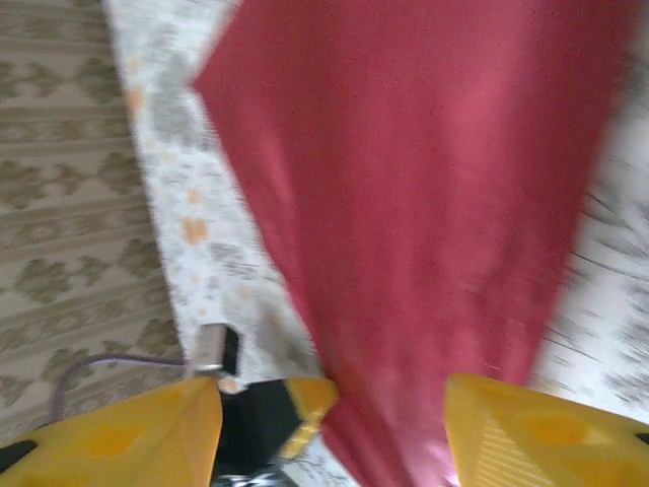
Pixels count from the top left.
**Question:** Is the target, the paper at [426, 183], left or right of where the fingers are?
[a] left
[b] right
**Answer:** [b] right

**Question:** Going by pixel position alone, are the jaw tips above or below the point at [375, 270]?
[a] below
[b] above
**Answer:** [a] below

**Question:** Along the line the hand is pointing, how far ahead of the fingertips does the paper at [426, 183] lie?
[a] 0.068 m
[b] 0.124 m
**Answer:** [b] 0.124 m

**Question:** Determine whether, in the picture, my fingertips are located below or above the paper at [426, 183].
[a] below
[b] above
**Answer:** [a] below

